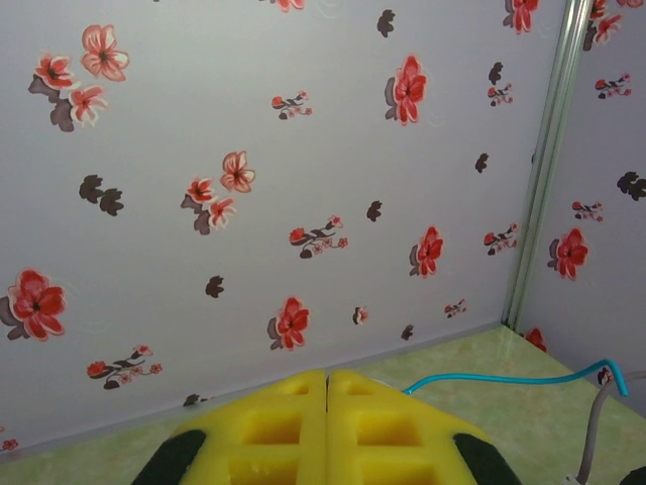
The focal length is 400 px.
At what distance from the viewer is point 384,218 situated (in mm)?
794

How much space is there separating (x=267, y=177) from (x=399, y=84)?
29.2 centimetres

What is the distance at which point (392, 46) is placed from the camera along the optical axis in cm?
68.4

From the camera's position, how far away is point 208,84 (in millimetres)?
589

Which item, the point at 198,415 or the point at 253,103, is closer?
the point at 253,103

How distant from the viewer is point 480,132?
2.684 feet

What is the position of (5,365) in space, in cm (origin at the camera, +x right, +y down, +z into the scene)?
(-48.6, 18.8, 60.1)

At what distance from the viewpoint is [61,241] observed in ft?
1.90

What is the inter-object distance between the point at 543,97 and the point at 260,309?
74.8 cm

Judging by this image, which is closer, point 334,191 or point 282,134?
point 282,134

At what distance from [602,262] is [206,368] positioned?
827 millimetres

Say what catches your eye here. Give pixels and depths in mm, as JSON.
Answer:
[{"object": "corner post", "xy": [540, 172], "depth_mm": 895}]

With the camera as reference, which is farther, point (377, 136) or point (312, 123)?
point (377, 136)

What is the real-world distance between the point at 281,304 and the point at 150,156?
350 millimetres

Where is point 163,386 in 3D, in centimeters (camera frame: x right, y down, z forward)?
(-29.1, 26.2, 71.7)

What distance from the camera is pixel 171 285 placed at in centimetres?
66.6

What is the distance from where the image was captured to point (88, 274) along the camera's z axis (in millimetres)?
607

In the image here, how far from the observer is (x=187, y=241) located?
0.65 m
